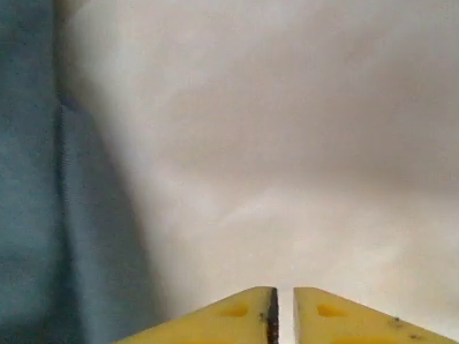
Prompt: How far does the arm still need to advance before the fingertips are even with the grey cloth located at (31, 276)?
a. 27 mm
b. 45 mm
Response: b

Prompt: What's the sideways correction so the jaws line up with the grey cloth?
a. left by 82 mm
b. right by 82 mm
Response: a

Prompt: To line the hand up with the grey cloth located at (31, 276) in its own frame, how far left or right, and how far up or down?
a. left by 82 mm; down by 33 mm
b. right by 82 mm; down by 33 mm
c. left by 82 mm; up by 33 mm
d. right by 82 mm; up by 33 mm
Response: a

